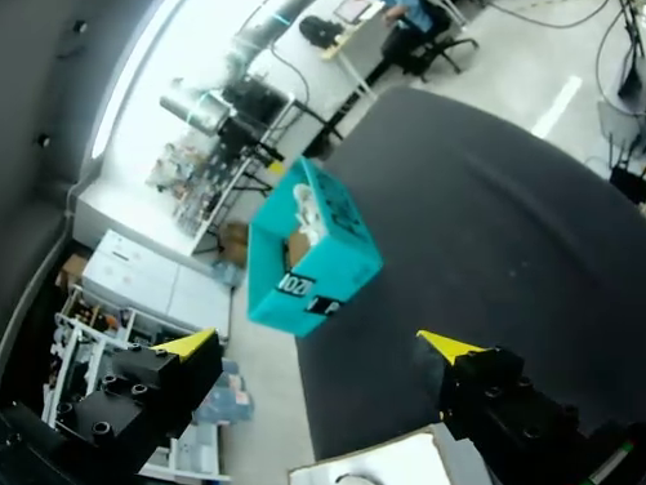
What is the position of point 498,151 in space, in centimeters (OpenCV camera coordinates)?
(33.2, -16.8, 41.6)

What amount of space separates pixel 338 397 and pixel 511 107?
1.733m

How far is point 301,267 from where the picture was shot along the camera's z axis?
0.496 m

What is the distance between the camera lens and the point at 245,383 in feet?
7.360

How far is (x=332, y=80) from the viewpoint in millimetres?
2767

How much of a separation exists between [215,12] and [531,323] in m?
3.465

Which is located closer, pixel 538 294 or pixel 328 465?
pixel 538 294

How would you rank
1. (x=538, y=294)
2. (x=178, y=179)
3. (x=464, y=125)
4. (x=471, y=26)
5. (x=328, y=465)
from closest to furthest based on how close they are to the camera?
(x=538, y=294)
(x=328, y=465)
(x=464, y=125)
(x=471, y=26)
(x=178, y=179)

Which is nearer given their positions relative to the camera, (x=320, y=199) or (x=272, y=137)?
(x=320, y=199)

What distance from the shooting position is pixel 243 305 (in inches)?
118.82

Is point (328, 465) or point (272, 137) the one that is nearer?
point (328, 465)

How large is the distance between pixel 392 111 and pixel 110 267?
3085 millimetres

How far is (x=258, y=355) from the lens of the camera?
2.293 meters

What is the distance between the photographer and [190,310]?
9.181 ft

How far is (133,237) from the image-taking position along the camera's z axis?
9.376 feet

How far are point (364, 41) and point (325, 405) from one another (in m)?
3.312

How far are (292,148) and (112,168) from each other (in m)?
2.584

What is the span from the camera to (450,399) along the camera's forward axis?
0.241 ft

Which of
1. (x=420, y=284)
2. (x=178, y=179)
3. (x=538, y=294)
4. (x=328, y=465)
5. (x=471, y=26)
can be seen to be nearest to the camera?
(x=538, y=294)

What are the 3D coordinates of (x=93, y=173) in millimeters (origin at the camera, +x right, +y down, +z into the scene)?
(-3176, -921, 2683)

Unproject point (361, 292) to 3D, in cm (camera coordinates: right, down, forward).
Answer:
(8.1, 10.5, 56.5)

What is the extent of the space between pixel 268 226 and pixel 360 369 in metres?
0.578

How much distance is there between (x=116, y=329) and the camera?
2.163 metres
